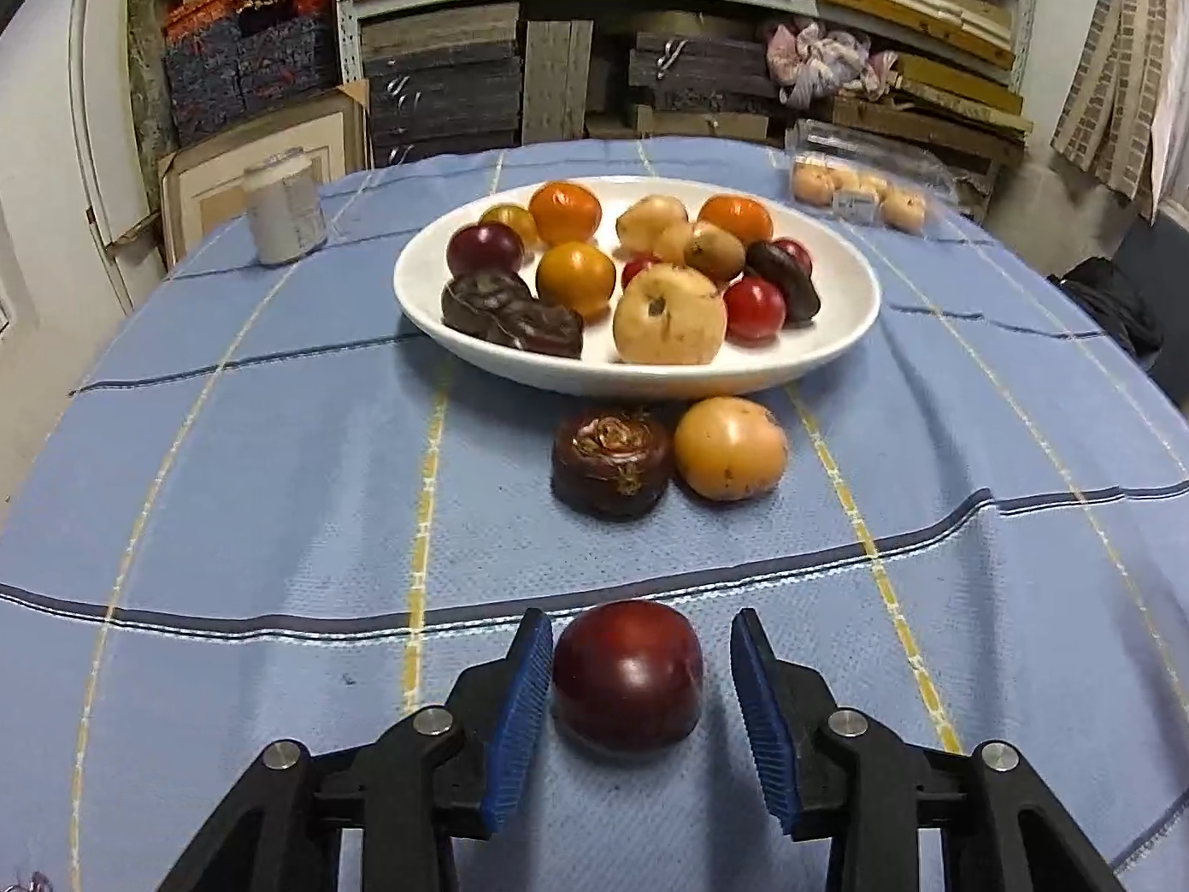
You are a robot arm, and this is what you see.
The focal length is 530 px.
Suppose the image is rotated 180 degrees. Which of the pale tan fruit at (671, 314) or the dark brown fruit at (609, 460) would end up nearer the bottom edge?

The pale tan fruit

To move the white plate at (846, 283) toward the middle of the image, do I slide it right or left?

Left

